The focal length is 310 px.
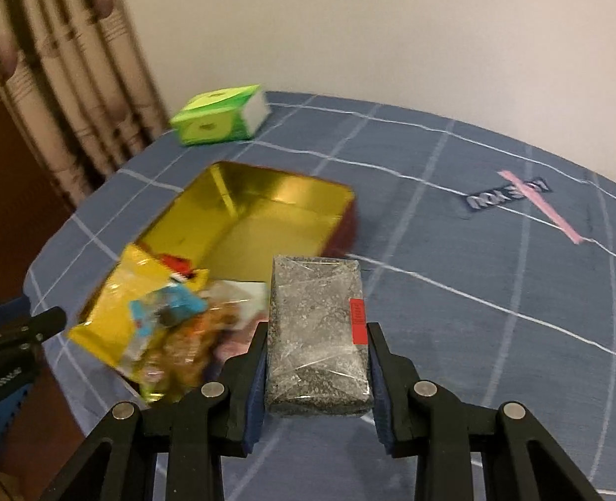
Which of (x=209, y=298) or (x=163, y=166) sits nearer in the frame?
(x=209, y=298)

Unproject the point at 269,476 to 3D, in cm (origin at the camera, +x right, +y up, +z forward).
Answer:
(-2.8, -15.5, 16.7)

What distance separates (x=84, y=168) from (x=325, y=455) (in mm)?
961

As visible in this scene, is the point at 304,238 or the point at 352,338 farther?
the point at 304,238

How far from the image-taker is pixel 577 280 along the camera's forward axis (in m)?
0.209

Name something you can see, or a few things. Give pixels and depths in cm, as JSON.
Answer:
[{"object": "table", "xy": [518, 263], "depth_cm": 23.7}, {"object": "speckled grey packet", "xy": [317, 333], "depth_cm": 10.2}]

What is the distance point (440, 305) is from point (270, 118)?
400mm

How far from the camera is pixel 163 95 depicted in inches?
31.17

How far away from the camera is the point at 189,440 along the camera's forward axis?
0.187 ft

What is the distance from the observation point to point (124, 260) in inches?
8.94

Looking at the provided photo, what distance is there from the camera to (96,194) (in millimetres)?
447

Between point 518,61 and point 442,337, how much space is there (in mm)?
372

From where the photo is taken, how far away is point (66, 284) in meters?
0.319

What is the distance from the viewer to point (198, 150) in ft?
1.486

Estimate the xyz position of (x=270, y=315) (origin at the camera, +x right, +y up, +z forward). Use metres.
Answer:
(-0.013, -0.023, 0.108)

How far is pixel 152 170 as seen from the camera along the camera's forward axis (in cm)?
45.0

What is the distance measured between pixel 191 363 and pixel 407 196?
26.1 centimetres

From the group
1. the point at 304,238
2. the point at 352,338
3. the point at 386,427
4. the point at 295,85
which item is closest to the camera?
the point at 386,427
